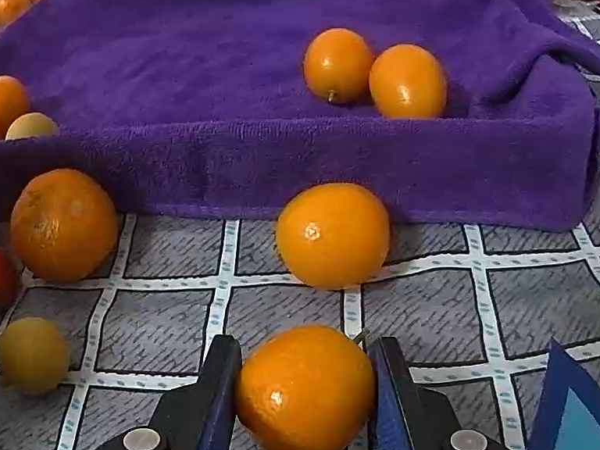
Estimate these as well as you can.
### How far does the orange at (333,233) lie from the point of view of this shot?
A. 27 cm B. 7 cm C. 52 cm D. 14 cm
D

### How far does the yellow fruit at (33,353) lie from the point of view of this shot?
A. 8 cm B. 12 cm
B

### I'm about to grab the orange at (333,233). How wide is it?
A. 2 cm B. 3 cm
B

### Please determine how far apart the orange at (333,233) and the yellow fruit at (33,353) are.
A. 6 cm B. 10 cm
B

